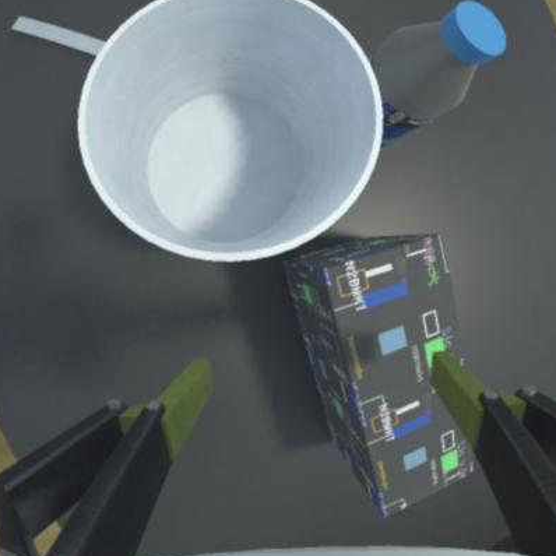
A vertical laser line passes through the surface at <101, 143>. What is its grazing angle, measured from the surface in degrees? 1
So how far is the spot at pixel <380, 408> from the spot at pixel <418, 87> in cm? 17.3
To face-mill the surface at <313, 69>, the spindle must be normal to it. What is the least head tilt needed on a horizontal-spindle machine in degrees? 1
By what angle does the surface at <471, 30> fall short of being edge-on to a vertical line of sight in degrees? 89
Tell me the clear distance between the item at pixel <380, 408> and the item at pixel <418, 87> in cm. 6.8
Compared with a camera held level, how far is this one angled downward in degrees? 80
